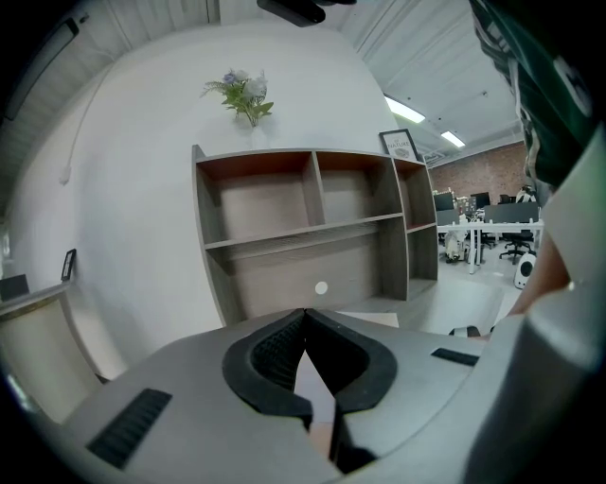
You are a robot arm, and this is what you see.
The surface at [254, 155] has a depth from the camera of 12.9 inches.
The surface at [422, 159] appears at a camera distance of 20.3 inches.
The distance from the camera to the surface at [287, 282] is 18.8 inches.
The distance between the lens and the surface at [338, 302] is 21.3 inches.
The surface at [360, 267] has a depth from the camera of 22.1 inches.
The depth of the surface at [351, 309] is 20.7 inches.
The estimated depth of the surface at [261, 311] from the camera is 18.0 inches.
